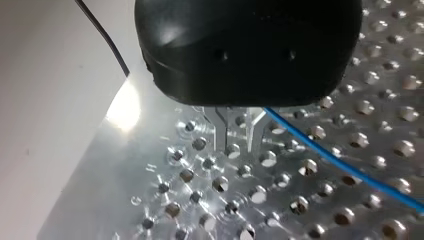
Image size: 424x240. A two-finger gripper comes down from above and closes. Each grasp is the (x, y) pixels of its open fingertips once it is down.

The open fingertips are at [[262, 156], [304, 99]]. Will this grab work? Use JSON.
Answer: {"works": true}

